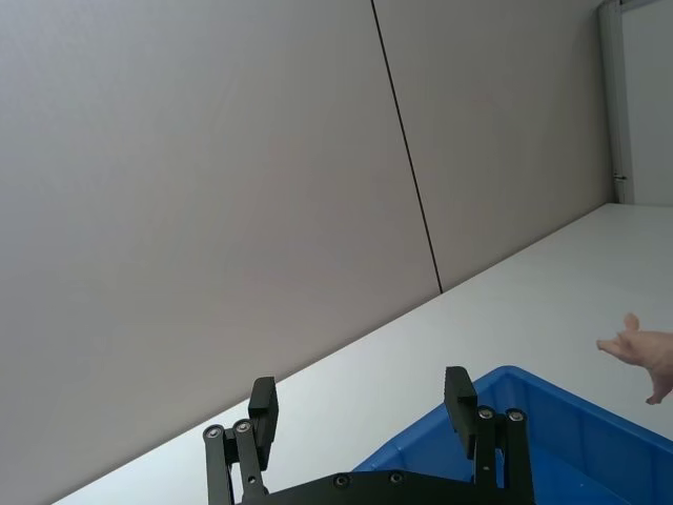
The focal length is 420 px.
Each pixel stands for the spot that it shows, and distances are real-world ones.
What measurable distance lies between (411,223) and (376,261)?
78 mm

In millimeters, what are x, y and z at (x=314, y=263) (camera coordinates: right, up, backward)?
(-30, -23, -541)

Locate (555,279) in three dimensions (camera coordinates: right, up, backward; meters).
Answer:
(0.317, -0.048, -0.600)

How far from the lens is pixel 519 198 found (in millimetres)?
695

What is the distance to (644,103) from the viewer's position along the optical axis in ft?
2.182

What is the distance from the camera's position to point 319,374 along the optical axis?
1.748ft

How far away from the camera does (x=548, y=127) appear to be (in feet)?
2.271

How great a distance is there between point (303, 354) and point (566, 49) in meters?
0.644

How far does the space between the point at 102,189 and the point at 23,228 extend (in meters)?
0.080

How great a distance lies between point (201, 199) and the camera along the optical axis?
474 mm

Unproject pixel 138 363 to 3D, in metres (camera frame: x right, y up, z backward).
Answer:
(-0.225, -0.132, -0.463)

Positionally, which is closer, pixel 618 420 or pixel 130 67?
pixel 618 420

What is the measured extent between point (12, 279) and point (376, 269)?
1.377 ft

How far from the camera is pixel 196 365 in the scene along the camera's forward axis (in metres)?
0.489

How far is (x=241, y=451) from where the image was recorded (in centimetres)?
15.0

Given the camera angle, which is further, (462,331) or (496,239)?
(496,239)

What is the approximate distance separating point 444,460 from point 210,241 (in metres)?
0.328

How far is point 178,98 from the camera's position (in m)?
0.452

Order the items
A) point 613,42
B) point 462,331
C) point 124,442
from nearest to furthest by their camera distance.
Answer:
point 124,442 < point 462,331 < point 613,42

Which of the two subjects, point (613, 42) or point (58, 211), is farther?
point (613, 42)

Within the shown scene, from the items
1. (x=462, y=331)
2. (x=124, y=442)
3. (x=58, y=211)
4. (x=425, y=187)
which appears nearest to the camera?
(x=58, y=211)

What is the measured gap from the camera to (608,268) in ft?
1.927

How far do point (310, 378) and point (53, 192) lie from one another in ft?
1.164
